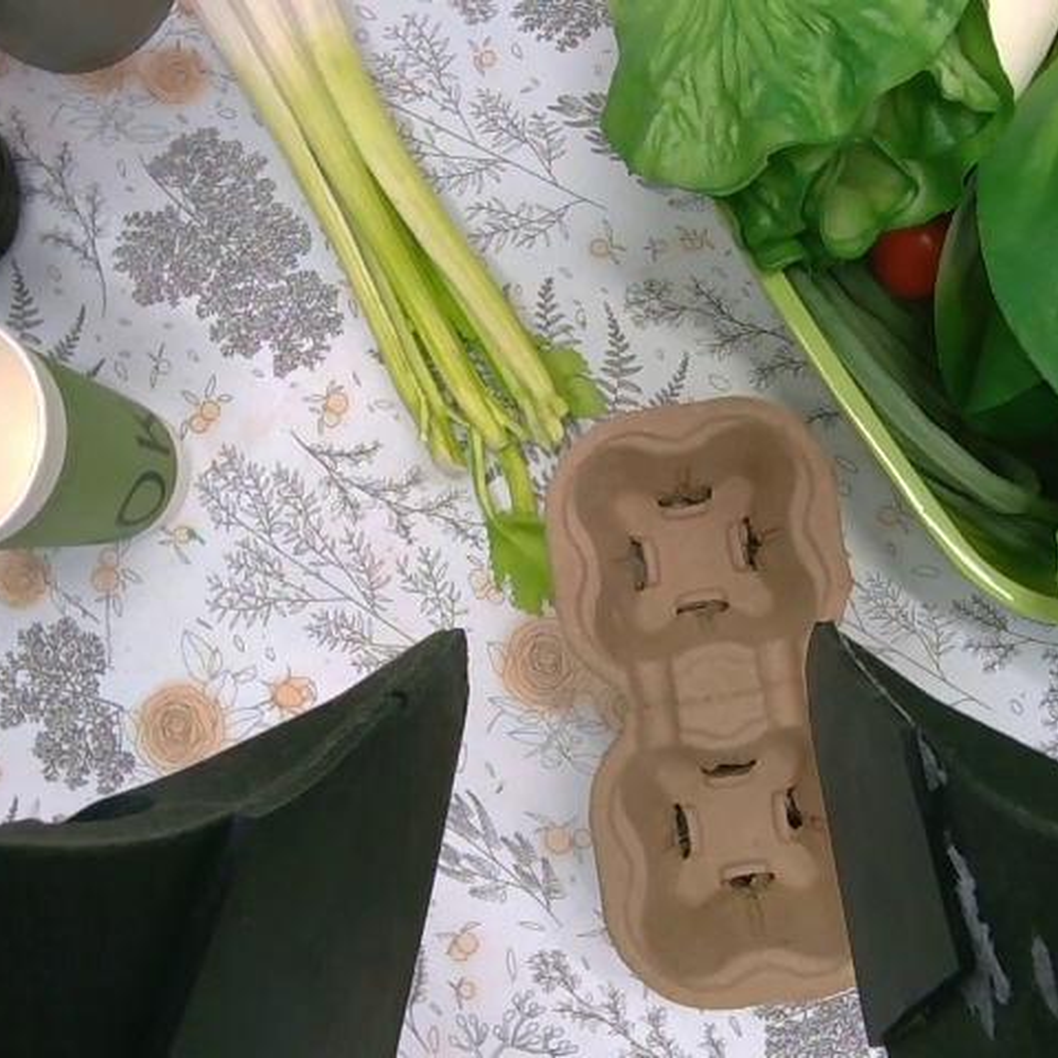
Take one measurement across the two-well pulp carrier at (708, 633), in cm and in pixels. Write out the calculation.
Real size ≈ 21.2 cm
Edge pixels: (677, 407), (759, 1003)
Apparent size = sqrt((759 - 677)^2 + (1003 - 407)^2) = 602 px
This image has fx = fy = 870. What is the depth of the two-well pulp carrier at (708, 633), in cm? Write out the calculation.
Depth = focal length * real size / apparent size = 870 * 21.2 / 602 = 30.6 cm
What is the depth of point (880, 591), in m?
0.377
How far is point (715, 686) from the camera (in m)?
0.310
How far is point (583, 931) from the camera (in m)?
0.375
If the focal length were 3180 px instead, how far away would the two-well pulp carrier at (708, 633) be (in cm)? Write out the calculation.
Depth = focal length * real size / apparent size = 3180 * 21.2 / 602 = 112.0 cm
